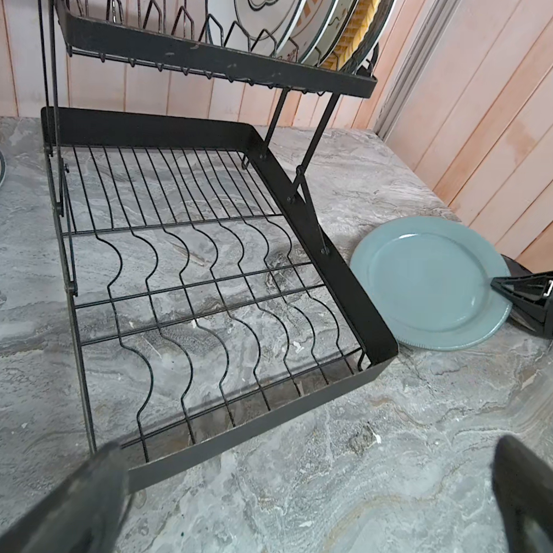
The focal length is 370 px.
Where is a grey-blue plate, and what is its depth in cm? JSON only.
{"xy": [424, 264], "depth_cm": 55.3}
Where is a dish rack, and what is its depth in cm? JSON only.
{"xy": [229, 328], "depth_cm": 41.0}
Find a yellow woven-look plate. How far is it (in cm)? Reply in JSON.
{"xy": [365, 10], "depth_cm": 32.3}
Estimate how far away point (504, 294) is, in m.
0.49
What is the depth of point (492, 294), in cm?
49.8
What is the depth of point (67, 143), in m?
0.46
